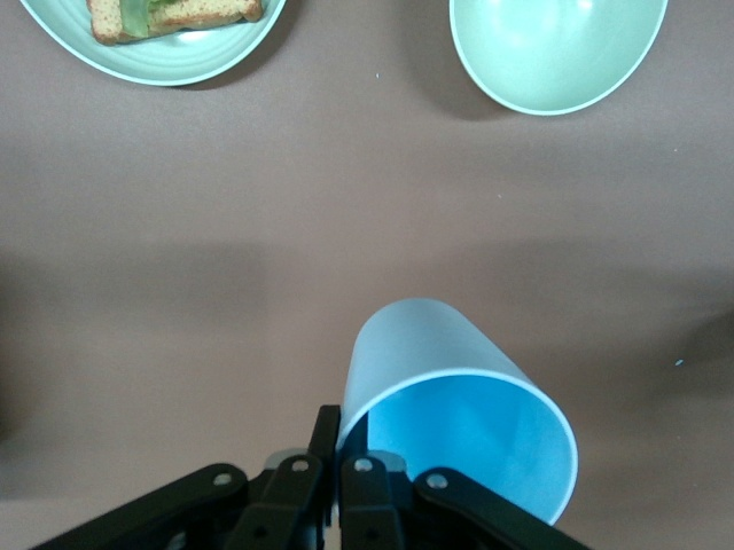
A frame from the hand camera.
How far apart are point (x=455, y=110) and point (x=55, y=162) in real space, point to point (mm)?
317 mm
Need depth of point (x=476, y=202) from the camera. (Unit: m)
0.366 m
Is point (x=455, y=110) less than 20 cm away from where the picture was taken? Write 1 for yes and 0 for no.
0
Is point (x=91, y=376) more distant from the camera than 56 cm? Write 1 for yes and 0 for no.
0
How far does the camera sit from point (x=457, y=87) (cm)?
33.7 cm
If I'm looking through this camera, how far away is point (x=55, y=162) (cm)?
34.9 cm
